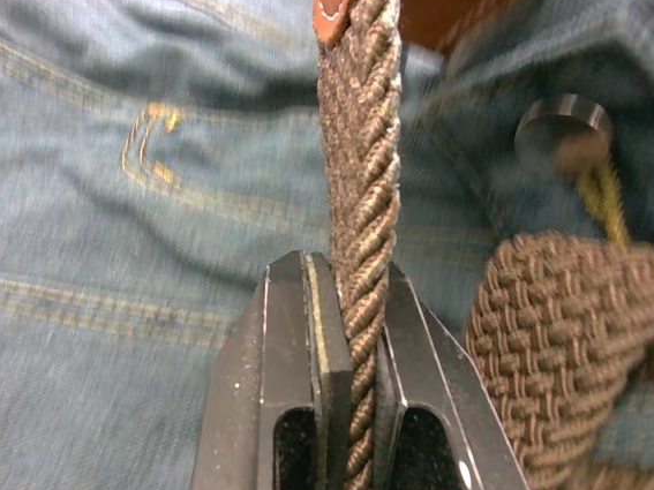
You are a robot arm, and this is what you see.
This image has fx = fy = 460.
Prompt: From where this photo was taken, how far away is the braided belt @ x=359, y=231? Measure in inches. Use a full sentence.
Response: The depth of the braided belt @ x=359, y=231 is 2.5 inches.

Prompt: From where this photo was taken, how far away is point x=173, y=16? Measure in inches. Use a full sentence.
Response: The depth of point x=173, y=16 is 8.1 inches.

Prompt: From where this photo was taken, how far away is point x=446, y=468? Measure in inches. Use a full sentence.
Response: The depth of point x=446, y=468 is 2.1 inches.

